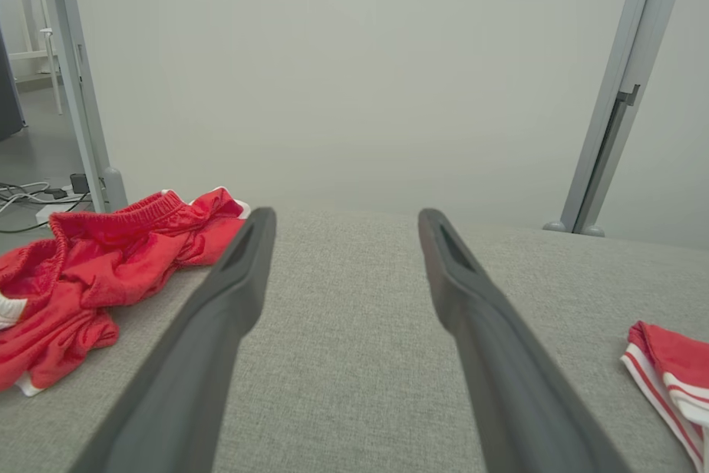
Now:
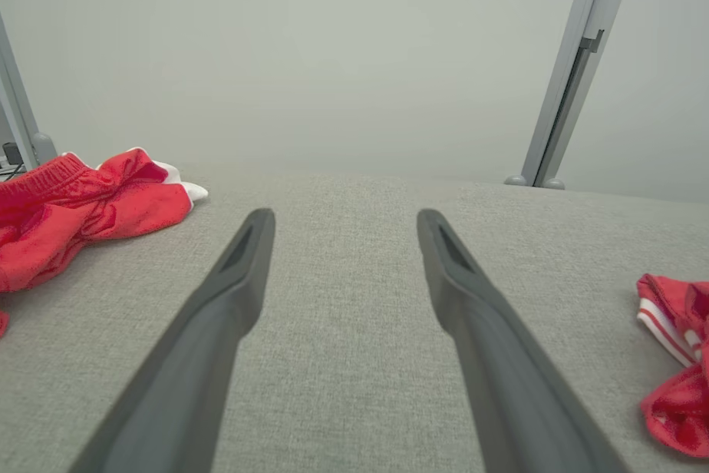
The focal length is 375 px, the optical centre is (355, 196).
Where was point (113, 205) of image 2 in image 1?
[202, 235]
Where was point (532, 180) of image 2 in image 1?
[571, 227]
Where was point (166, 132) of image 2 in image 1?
[224, 170]
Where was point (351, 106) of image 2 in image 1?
[395, 151]
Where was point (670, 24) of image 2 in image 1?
[705, 80]
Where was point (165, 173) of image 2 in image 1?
[241, 209]
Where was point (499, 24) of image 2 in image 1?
[537, 79]
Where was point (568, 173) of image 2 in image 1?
[607, 220]
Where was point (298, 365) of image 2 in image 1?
[367, 382]
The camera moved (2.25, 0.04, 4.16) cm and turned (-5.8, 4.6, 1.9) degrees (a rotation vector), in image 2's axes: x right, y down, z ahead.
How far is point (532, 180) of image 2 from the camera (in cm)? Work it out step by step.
Match in image 1: (571, 227)
Lens distortion: small
Corrected for the turn = (571, 227) rotated by (5.8, -4.6, -1.9) degrees = (532, 182)
Shift in y = 182 - 180 = 2 px, too small to triangulate
Estimated depth ≈ 70.4 cm
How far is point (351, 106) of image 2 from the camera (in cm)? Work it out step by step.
Match in image 1: (395, 151)
Lens distortion: small
Corrected for the turn = (395, 151) rotated by (5.8, -4.6, -1.9) degrees = (363, 111)
Shift in x = 363 - 351 = 12 px
Pixels from centre = 363 - 355 = 8 px
Depth = (focal length · move right - pixels from centre · move ahead) / shift = (375 · 2.25 - 8 · 4.16) / 12 = (843.75 - 33.28) / 12 = 810.47 / 12 = 67.5 cm
